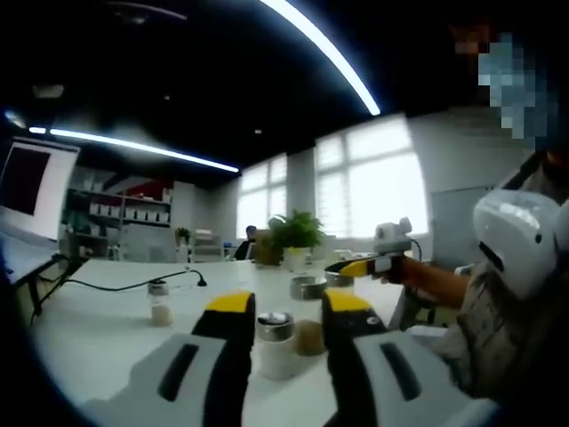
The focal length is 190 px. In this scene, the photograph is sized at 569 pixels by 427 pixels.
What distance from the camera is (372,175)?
8.160ft

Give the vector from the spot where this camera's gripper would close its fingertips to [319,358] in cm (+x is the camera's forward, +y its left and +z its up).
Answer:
(8.3, -4.7, -16.8)

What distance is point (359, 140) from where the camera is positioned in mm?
2666

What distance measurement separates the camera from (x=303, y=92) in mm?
2347

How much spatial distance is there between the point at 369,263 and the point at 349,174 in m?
2.66

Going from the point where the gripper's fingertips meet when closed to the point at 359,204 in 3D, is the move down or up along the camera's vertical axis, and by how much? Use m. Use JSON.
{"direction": "up", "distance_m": 0.149}

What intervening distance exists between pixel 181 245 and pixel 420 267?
3159 mm

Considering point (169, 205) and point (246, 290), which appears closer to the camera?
point (246, 290)

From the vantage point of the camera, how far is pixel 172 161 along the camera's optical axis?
13.637ft

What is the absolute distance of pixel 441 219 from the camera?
157.9cm

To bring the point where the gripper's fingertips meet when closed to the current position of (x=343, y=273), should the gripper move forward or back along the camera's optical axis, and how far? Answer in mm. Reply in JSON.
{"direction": "forward", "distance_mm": 164}

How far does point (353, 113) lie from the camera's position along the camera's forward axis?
2.75 metres

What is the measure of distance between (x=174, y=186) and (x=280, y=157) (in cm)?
334.6

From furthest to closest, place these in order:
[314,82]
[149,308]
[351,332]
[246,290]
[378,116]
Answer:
1. [378,116]
2. [314,82]
3. [246,290]
4. [149,308]
5. [351,332]

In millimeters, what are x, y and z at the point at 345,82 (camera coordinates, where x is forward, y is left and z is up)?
(2076, -785, 1809)

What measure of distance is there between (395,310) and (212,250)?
2499mm

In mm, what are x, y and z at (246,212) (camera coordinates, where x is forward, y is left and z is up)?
(4392, 1032, -30)

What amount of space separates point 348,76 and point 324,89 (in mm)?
780

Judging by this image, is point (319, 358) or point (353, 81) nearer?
point (319, 358)

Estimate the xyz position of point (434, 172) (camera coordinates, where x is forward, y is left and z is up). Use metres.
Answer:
(1.857, -1.898, 0.508)

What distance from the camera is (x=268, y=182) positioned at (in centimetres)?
401.2

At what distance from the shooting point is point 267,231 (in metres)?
1.28

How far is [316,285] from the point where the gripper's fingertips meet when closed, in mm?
134

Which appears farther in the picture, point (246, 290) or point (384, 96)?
point (384, 96)

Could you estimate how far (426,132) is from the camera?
192.7 cm

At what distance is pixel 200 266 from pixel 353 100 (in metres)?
2.95

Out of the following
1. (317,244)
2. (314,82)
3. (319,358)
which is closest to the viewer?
(319,358)
